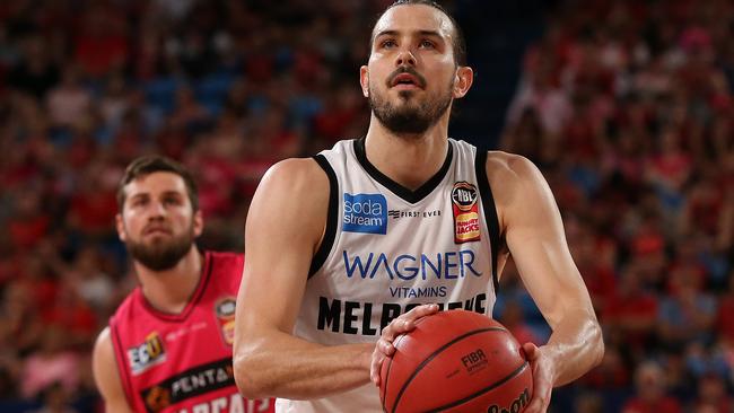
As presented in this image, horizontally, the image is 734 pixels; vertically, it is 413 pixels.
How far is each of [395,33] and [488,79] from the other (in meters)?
19.3

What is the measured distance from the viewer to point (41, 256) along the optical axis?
20.2 m

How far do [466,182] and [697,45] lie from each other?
1563cm

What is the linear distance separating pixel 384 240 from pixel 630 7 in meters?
18.5

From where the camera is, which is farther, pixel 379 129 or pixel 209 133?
pixel 209 133

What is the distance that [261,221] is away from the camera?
6.62 m

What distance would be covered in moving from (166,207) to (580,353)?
388 cm

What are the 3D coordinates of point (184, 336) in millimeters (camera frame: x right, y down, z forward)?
(-820, 586, 9414)

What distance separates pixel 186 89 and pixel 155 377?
591 inches

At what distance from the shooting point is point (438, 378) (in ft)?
17.9

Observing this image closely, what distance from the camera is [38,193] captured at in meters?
22.1

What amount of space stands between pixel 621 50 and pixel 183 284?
45.0 ft

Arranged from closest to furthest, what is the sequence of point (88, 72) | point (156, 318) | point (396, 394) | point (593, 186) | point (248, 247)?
point (396, 394) < point (248, 247) < point (156, 318) < point (593, 186) < point (88, 72)

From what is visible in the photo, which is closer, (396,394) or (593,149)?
(396,394)

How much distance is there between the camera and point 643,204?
752 inches

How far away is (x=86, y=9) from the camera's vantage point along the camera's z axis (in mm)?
27406

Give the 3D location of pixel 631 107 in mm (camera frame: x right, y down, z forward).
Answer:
(2672, -997, 21125)

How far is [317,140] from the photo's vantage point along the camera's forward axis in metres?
22.5

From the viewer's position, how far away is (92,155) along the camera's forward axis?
22.7m

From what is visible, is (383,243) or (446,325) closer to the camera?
(446,325)

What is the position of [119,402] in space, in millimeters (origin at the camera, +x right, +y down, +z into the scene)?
(-1094, 865, 9242)

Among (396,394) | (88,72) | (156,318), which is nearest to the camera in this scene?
(396,394)

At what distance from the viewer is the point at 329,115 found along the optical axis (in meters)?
23.0
